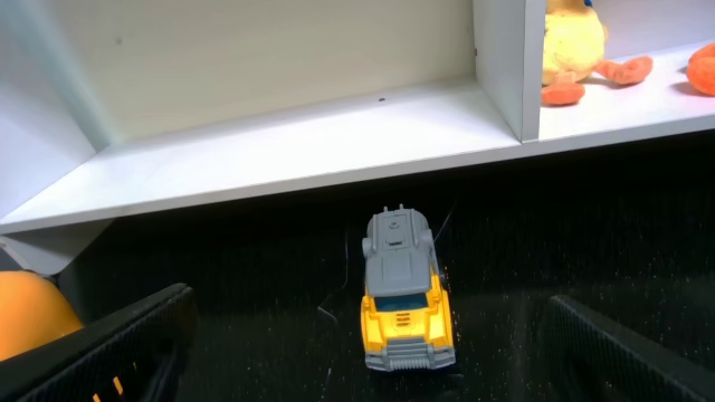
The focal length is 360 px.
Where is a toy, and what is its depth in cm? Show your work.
Pixel: (406, 317)
Edge pixels: (393, 211), (411, 368)
Size in pixels = √((411 − 393)² + (368 − 211)²) = 158 px
True size ≈ 10.5 cm
Depth = focal length × true size / size in pixels = 360 × 10.5 / 158 = 23.9 cm
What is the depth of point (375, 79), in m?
0.451
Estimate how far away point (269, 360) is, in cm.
27.0
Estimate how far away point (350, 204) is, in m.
0.420
